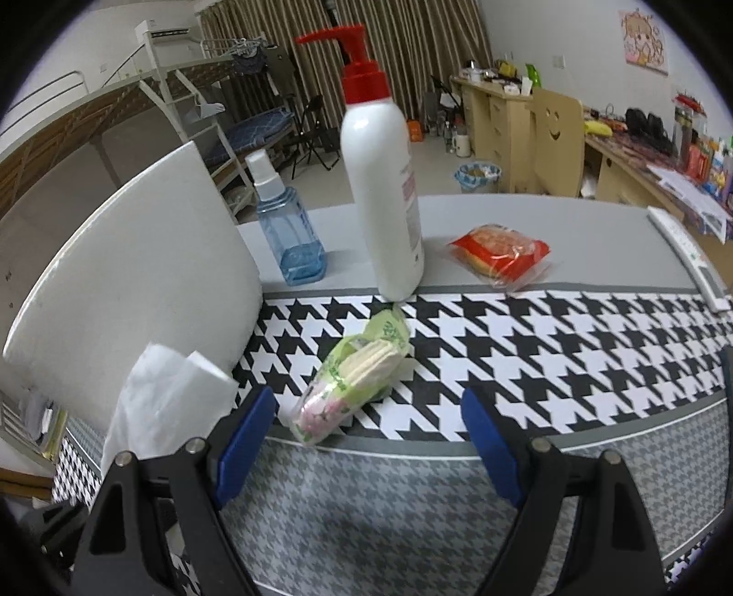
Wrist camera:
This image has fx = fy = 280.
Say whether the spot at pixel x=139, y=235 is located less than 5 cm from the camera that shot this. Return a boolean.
false
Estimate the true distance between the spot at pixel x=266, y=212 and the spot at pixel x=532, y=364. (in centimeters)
It comes to 23.1 cm.
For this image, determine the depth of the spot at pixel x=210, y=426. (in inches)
4.4 in, roughly.
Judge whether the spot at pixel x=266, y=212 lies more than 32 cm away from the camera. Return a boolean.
false
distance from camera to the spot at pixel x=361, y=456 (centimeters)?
Looks like 15.2 cm.
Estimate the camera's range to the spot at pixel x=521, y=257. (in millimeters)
The spot at pixel x=521, y=257 sits about 193 mm away.
